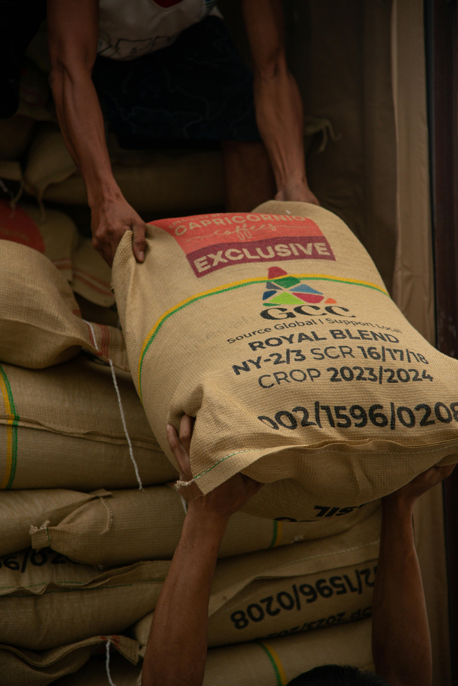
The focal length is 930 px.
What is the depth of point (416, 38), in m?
1.71
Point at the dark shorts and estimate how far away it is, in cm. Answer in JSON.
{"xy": [180, 92], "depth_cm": 186.4}
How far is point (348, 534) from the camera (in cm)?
173.1
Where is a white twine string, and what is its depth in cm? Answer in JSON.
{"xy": [120, 410], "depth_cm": 160.3}
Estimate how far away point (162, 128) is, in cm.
185.3
